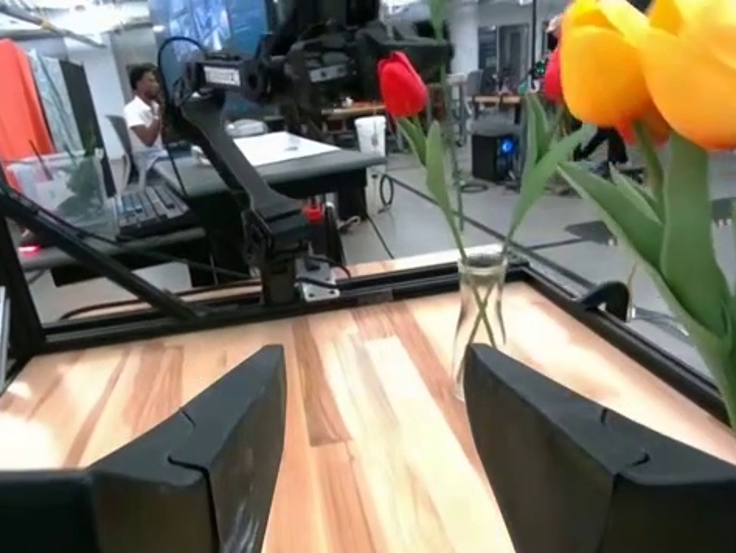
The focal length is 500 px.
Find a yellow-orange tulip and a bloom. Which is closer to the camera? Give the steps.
Yellow-orange tulip: pixel (603, 31), depth: about 14.7 cm
Bloom: pixel (402, 86), depth: about 39.6 cm
Comparison: 14.7 < 39.6
Answer: yellow-orange tulip
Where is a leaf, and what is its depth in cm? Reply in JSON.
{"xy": [688, 264], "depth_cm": 17.6}
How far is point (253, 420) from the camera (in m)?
0.075
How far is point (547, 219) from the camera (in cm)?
403.9
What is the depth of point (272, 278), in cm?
73.2
